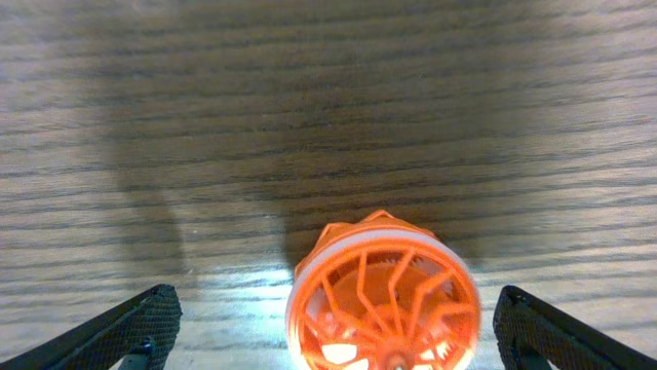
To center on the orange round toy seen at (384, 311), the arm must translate right.
